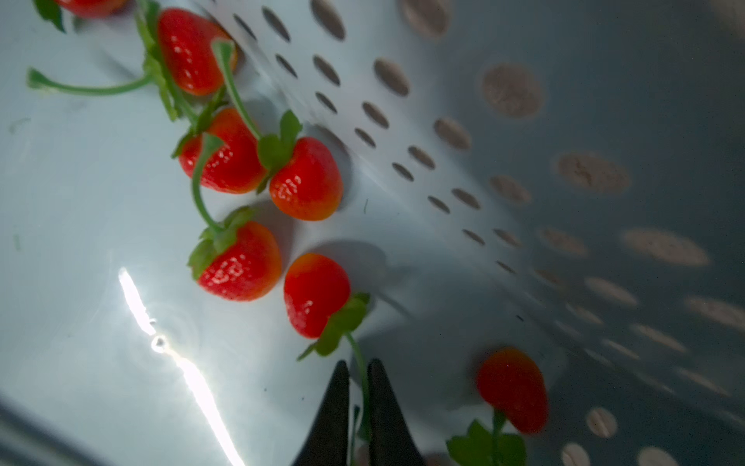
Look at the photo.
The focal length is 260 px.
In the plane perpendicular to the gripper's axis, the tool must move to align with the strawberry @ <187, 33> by 53 mm left and 102 mm up.
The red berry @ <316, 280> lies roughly 39 mm from the fingertips.
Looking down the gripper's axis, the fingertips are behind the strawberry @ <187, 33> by 31 mm.
